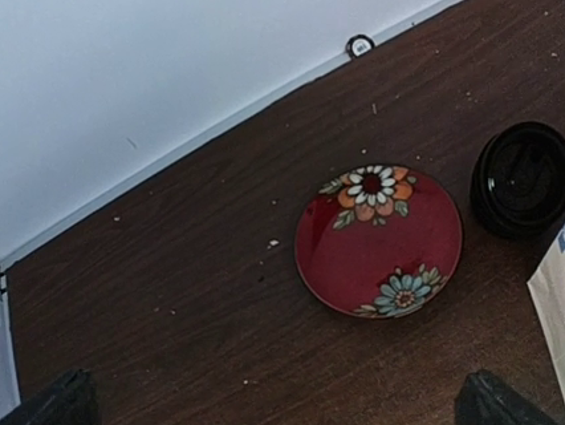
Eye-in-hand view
The width across the red plate works out to 6.1 inches.
When the black lid and the red plate are compared by camera distance, the farther is the red plate.
